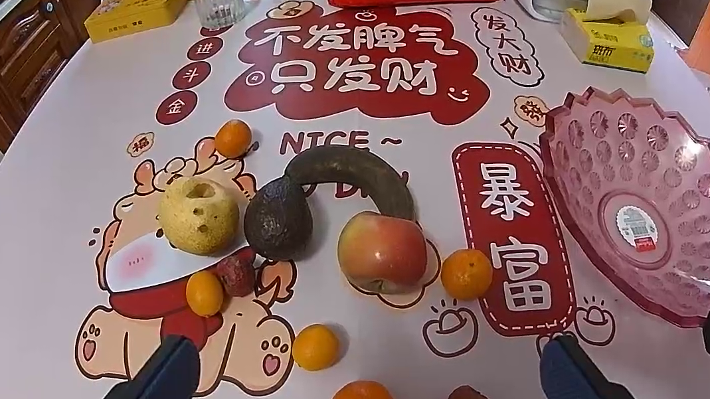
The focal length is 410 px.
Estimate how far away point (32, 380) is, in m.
0.27
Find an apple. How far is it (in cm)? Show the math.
Location: (383, 250)
Edge pixels: (337, 252), (430, 252)
Apparent size = 430 - 337 = 93 px
Real size ~ 7.0 cm
Distance from the camera = focal length * real size / apparent size = 410 * 7.0 / 93 = 30.9 cm
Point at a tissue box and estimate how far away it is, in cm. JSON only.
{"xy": [608, 40], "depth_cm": 48.1}
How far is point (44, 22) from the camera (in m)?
1.09
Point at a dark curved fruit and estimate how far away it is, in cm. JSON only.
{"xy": [355, 172], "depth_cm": 36.7}
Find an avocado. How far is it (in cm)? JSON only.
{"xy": [279, 220], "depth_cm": 31.2}
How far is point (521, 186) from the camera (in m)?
0.39
